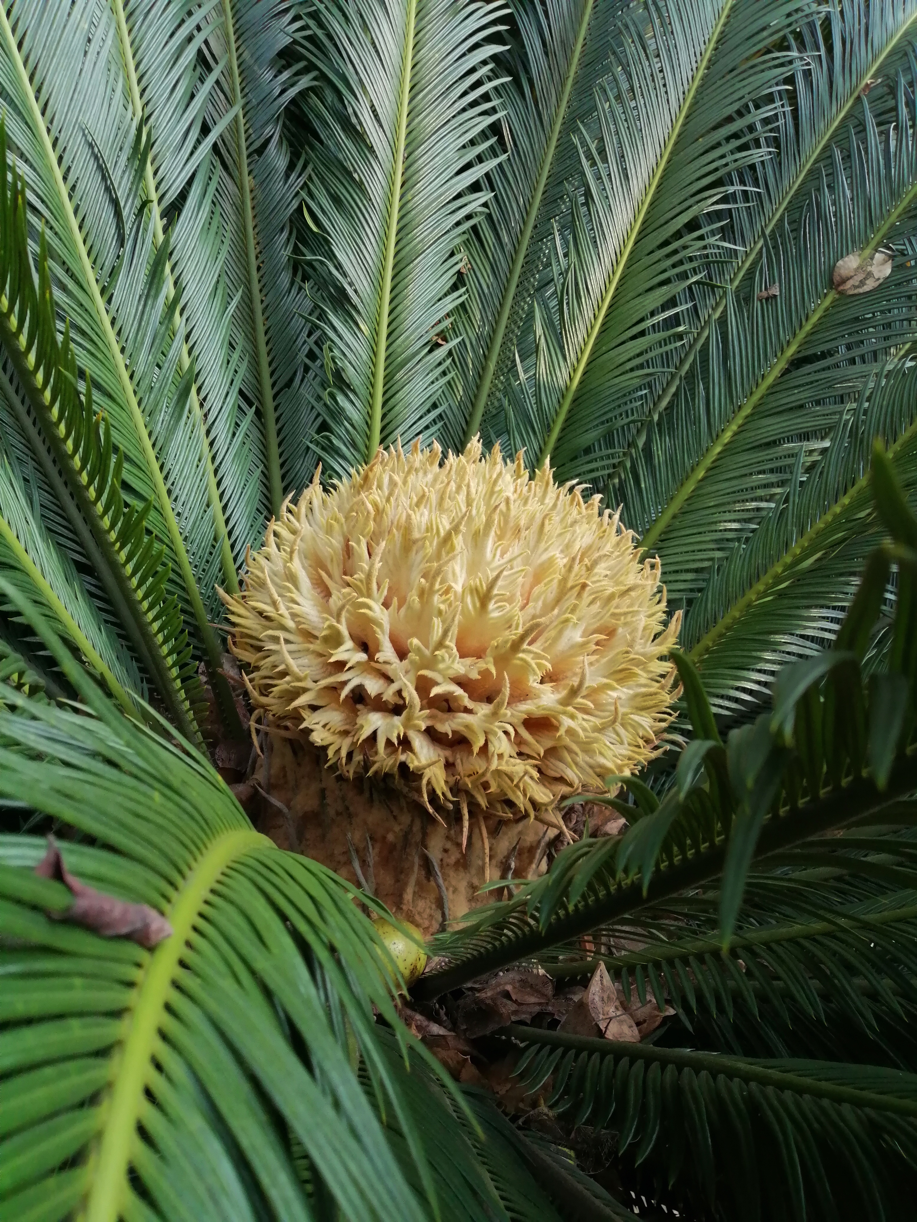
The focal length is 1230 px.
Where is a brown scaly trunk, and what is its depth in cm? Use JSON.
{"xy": [389, 837], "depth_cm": 93.4}
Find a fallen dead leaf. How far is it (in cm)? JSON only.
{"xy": [103, 907], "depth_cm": 56.5}
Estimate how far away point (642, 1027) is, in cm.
100.3
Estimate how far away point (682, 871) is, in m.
0.711
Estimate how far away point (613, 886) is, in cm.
77.5
